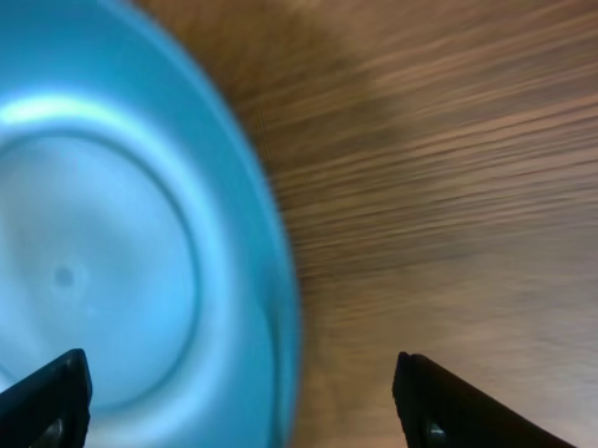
Give the depth of the dark blue round bowl at (71, 250) relative to the camera. Roughly is fine. Tell me briefly.
Its depth is about 16 cm.
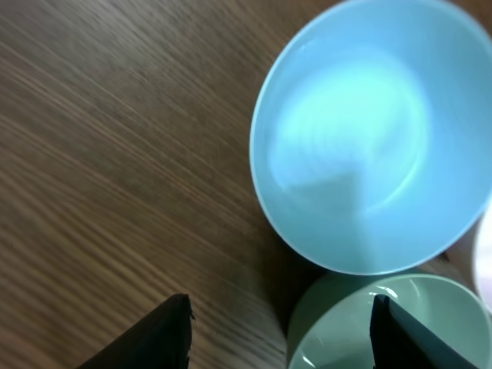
Give the depth of the light blue bowl at (382, 133) relative to the camera. Roughly is fine. Tell me briefly.
Its depth is about 19 cm.
